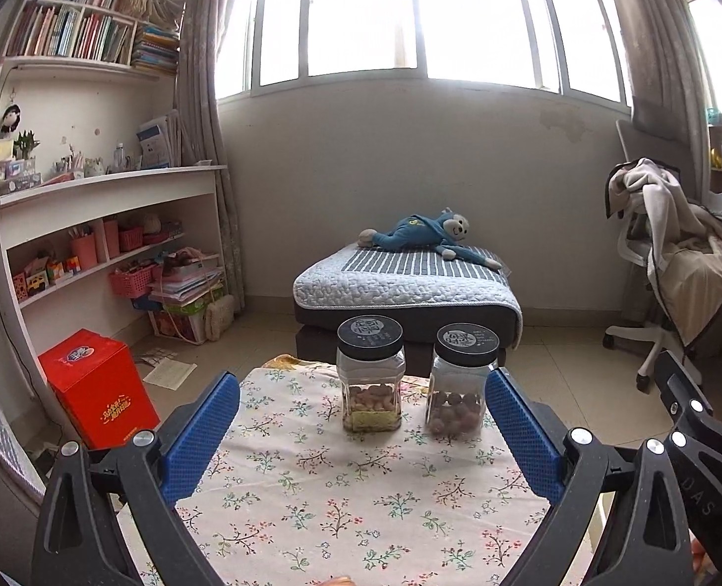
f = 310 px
[INFO] the blue plush monkey depth from viewpoint: 96.2 cm.
[INFO] the spot at <546, 157> z-depth: 100.7 cm.
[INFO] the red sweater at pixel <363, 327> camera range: Not visible.
